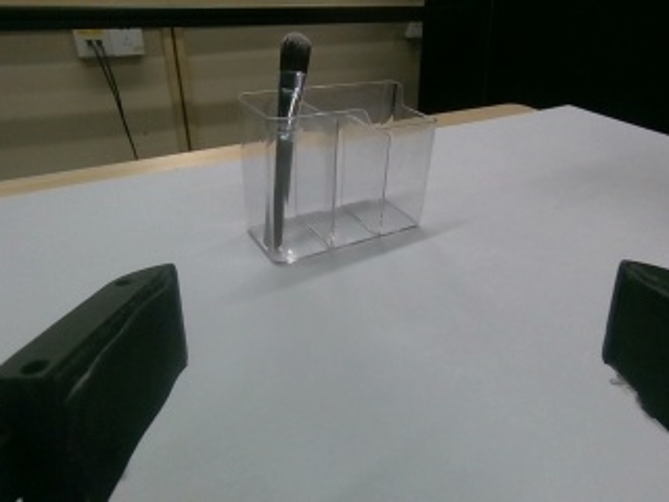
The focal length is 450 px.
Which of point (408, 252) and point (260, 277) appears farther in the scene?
point (408, 252)

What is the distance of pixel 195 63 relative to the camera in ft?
4.714

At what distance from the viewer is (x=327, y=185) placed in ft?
0.957

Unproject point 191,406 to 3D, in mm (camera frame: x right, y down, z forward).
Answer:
(-66, 72, 211)

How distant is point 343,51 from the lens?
1.706 metres

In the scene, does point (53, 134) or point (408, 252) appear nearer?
point (408, 252)

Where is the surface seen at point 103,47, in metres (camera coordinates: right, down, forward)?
(-0.631, -0.558, 1.248)

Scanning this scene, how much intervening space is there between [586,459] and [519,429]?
29 mm

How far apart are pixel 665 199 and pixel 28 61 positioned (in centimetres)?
141.3

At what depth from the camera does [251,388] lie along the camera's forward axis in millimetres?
221

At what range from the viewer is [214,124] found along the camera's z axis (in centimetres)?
156.2

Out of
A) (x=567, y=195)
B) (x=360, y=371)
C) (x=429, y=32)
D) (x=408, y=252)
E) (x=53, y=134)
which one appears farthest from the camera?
(x=429, y=32)

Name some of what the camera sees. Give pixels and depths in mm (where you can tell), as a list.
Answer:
- larger makeup brush (285, 134): 259 mm
- clear organizer (341, 166)

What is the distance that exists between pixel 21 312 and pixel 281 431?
172 mm

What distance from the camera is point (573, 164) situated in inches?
19.43

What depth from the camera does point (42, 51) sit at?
3.904ft

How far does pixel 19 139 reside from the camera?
1.246 metres

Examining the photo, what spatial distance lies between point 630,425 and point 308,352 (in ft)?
0.524
